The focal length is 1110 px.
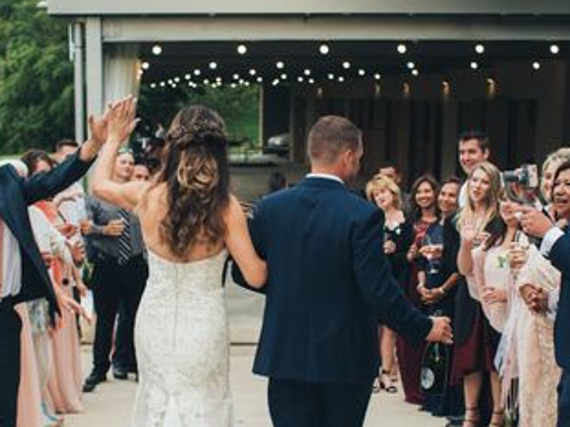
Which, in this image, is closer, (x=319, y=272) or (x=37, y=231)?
(x=319, y=272)

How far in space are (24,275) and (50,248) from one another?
2312mm

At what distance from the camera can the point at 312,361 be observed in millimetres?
4894

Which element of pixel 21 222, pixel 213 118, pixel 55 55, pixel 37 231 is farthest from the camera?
pixel 55 55

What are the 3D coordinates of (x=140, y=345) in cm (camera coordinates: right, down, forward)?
(-63, 58, 480)

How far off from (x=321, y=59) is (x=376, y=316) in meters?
18.3

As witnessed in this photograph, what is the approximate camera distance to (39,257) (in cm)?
575

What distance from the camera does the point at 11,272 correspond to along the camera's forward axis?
5746 mm

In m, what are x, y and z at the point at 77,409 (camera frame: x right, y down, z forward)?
(-1.65, 1.56, 8.73)

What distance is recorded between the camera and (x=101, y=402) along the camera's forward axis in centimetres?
917

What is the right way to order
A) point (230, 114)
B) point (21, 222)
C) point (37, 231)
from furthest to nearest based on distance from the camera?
point (230, 114), point (37, 231), point (21, 222)

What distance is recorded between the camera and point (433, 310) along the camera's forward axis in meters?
8.44

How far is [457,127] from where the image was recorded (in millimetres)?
27117

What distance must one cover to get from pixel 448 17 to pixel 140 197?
8.74 metres

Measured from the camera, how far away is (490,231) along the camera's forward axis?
7.21 m

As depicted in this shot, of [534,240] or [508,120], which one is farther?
[508,120]

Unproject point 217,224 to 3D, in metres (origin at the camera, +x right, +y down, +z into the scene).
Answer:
(-0.29, 0.05, 4.67)

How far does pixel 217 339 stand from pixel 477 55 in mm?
17571

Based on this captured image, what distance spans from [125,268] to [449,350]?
2.94 m

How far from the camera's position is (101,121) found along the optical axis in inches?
204

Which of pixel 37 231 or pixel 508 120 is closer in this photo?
pixel 37 231

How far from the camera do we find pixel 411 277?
30.4ft

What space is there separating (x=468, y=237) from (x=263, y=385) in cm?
334
